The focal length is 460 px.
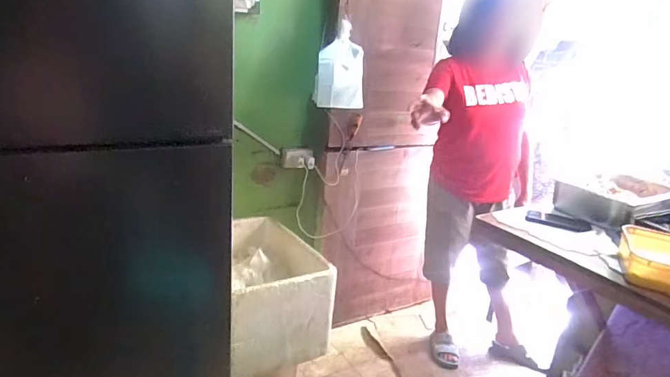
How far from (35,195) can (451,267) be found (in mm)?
1468

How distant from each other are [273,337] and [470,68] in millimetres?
1132

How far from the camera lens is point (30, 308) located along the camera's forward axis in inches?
44.13

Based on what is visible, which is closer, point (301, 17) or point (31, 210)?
point (31, 210)

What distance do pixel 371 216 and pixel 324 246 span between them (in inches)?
9.90

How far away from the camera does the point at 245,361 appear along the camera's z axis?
55.03 inches

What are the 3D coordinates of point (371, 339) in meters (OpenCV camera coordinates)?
(0.164, 0.678, 2.052)

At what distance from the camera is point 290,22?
1602 millimetres

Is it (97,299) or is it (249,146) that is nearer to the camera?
(97,299)

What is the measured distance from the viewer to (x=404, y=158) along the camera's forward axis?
198.4 centimetres

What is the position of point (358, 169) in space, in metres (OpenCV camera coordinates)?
(0.096, -0.079, 1.881)

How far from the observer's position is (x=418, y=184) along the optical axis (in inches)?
81.60

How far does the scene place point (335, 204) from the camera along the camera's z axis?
6.221 ft

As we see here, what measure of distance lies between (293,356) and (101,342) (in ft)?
1.885

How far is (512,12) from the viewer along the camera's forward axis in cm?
161.9

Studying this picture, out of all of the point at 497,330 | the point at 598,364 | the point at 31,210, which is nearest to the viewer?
the point at 31,210

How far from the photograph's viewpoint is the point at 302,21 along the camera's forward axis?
160.9 centimetres

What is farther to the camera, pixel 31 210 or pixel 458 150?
pixel 458 150

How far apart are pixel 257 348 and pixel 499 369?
3.642 ft

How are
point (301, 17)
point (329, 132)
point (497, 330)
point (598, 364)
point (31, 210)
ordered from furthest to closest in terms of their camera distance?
point (497, 330)
point (329, 132)
point (301, 17)
point (598, 364)
point (31, 210)

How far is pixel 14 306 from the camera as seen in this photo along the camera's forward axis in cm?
108.7

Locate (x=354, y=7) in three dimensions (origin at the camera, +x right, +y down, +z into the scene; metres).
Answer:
(0.069, -0.632, 1.602)

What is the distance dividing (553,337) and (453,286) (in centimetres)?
43.9
